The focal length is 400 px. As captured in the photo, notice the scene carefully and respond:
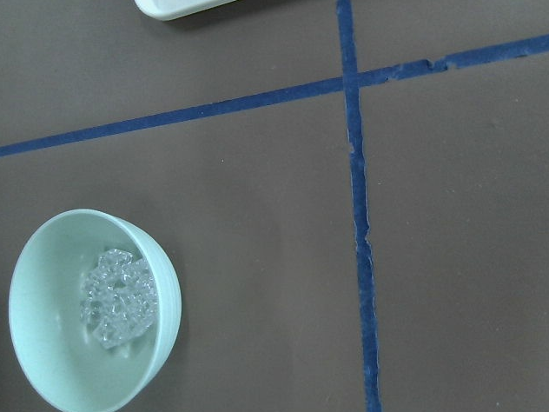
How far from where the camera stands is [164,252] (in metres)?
0.285

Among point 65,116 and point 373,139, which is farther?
point 65,116

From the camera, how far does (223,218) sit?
0.297 m

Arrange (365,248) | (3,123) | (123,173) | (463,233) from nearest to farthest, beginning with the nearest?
(463,233) < (365,248) < (123,173) < (3,123)

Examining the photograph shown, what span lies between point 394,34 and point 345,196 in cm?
10.9

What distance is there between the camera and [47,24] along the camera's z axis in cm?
37.8

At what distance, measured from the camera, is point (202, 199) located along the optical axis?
0.305 m

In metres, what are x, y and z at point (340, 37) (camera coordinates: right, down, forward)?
(0.044, -0.114, 0.272)

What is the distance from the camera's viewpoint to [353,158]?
0.866 feet

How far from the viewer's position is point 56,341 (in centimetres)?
30.8

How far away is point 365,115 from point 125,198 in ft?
0.663

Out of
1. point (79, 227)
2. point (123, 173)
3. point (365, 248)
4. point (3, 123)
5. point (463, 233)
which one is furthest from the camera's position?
point (3, 123)

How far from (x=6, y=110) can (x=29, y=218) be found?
113 mm

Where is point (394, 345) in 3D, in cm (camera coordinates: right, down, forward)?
(7.4, 8.6, 24.8)

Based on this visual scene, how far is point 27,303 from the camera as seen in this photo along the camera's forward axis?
30.1 centimetres

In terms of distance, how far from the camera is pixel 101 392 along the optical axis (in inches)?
11.29

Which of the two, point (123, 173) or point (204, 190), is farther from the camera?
point (123, 173)

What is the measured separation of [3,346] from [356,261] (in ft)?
1.120

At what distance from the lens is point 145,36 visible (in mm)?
334

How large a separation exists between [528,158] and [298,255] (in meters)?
0.149

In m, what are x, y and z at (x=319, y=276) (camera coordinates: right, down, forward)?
(0.030, 0.047, 0.268)

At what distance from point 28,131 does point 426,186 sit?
0.357 m

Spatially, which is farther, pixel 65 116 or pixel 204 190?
pixel 65 116
